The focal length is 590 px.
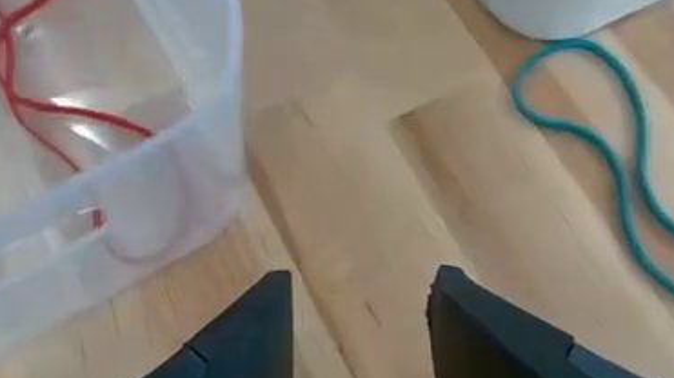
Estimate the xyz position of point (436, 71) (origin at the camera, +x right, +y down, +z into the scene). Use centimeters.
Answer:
(3.3, -3.9, 20.0)

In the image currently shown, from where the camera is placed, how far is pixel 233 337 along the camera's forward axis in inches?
2.88

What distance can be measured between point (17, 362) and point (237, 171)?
8.4 centimetres

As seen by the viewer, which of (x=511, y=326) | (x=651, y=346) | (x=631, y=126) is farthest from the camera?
(x=631, y=126)

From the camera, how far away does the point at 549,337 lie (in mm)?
77

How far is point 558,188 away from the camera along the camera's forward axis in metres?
0.186

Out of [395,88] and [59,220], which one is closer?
[59,220]

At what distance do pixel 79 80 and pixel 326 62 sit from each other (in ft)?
0.273

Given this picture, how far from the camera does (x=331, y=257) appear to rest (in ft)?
0.579

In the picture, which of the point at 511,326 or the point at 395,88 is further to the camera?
the point at 395,88

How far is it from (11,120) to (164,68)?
0.053m

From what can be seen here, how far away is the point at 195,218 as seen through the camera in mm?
178

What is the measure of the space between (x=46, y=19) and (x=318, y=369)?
0.500 ft

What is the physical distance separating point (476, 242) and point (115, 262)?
4.26 inches

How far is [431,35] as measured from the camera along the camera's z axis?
0.675ft

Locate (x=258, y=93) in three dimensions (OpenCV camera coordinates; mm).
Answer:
(-26, -32, 196)

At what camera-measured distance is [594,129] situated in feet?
0.635

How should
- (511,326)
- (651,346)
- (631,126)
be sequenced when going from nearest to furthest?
(511,326), (651,346), (631,126)

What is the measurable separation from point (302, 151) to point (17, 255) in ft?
0.303

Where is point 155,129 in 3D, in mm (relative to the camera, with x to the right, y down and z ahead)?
(-59, -19, 188)

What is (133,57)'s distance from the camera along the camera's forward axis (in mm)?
199

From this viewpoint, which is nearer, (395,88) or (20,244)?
(20,244)

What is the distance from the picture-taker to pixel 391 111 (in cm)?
19.5
